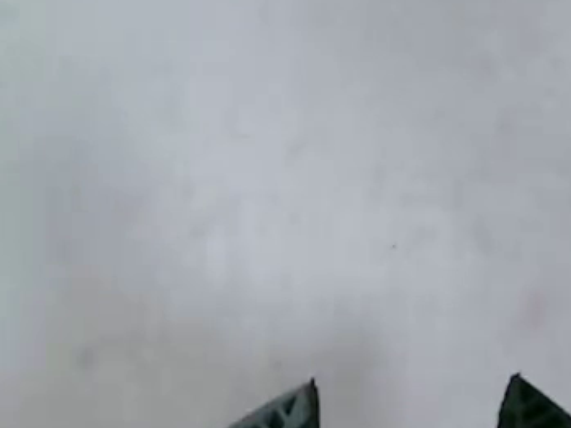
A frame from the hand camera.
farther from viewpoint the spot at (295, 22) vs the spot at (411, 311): The spot at (295, 22)
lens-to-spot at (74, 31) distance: 23.3 cm
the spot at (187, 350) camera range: 18.9 cm
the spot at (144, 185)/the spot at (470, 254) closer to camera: The spot at (470, 254)
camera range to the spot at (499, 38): 19.5 cm
